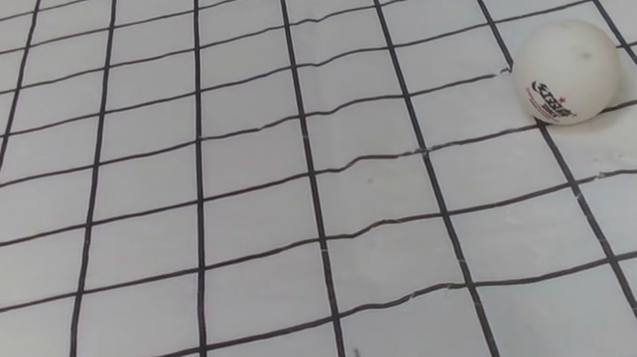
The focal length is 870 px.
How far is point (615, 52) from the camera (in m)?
0.326
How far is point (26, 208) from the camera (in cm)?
36.7
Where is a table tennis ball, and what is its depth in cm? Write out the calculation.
Pixel: (564, 68)
Opposite edges: (519, 92), (616, 52)
Size in pixels = sqrt((616 - 519)^2 + (92 - 52)^2) = 105 px
Actual size ≈ 3.7 cm
Distance from the camera = focal length * actual size / size in pixels = 870 * 3.7 / 105 = 30.7 cm
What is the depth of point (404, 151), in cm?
34.9
